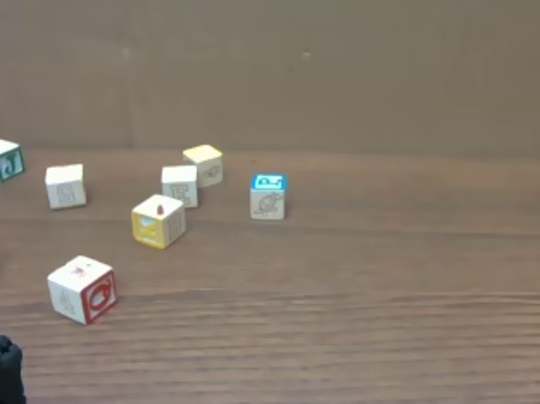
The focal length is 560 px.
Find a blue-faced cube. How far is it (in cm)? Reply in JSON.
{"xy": [270, 183], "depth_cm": 49.6}
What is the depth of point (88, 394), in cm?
31.9
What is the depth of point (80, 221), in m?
0.490
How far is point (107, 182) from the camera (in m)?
0.561
